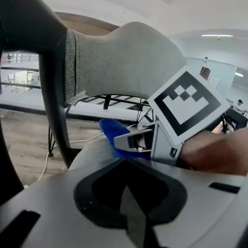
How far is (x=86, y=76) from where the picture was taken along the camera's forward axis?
145 mm

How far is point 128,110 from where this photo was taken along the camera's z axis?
131.0 centimetres

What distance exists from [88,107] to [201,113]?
1.110 m

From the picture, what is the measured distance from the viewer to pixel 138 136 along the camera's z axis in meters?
0.142

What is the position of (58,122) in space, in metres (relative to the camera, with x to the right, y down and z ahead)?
(-0.095, 0.000, 0.119)

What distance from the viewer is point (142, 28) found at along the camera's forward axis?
0.669 feet

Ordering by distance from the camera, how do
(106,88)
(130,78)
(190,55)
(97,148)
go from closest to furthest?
1. (97,148)
2. (106,88)
3. (130,78)
4. (190,55)

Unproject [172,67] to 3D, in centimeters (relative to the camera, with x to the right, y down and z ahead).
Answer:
(18.3, -20.8, 28.7)

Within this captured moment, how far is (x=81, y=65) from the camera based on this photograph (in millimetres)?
119

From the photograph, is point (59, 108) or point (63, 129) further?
point (63, 129)

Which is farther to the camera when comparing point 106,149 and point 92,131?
point 92,131

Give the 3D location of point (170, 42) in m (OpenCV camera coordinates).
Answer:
(0.185, -0.317, 0.259)

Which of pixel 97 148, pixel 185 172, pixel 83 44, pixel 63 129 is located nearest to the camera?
pixel 185 172

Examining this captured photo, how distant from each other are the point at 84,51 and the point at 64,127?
12.9 centimetres

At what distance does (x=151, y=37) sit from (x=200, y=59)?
4431 millimetres

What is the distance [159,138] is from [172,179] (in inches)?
1.75

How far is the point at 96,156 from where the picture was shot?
0.175 m

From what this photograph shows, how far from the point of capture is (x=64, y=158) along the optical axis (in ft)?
0.617

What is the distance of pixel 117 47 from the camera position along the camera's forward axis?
184 millimetres

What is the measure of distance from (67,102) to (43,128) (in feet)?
2.721

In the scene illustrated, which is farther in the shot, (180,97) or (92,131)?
(92,131)

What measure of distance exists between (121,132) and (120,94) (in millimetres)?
133

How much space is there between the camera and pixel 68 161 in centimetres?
20.1
